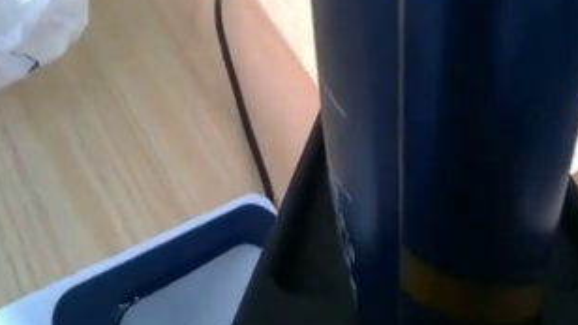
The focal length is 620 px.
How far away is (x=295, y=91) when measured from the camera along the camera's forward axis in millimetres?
474

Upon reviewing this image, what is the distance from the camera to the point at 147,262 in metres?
0.188

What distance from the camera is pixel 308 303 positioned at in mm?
77

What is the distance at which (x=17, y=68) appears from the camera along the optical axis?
0.256 meters

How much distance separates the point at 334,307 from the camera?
0.252ft

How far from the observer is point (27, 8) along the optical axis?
254mm

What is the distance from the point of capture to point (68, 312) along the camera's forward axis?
16.4 centimetres

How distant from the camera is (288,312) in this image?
7.7 cm
